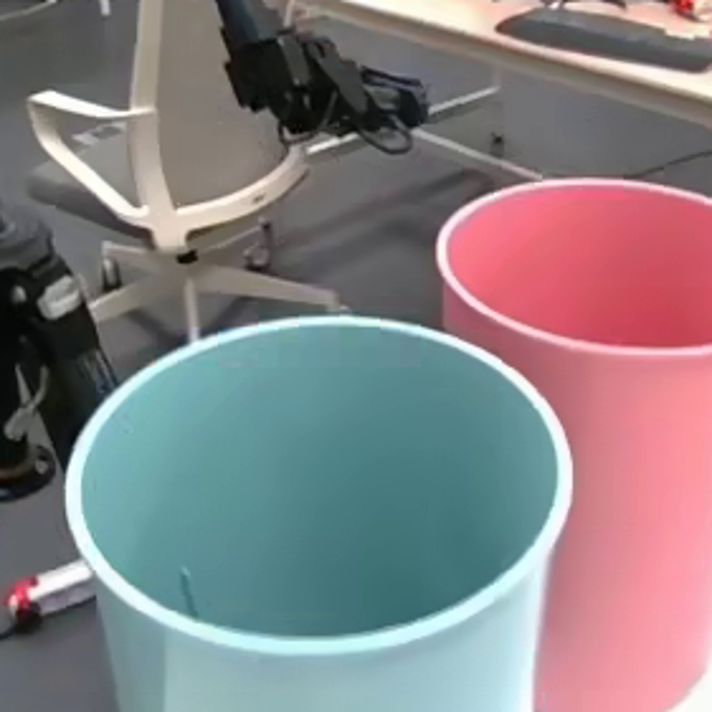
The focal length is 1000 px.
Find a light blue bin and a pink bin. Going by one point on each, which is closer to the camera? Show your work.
Light blue bin: at (361, 568), depth ≈ 43.1 cm
Pink bin: at (695, 315), depth ≈ 51.1 cm
Depths: 43.1 < 51.1
Closer: light blue bin
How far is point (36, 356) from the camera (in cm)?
70.6
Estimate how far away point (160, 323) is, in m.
2.384
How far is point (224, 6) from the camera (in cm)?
62.4
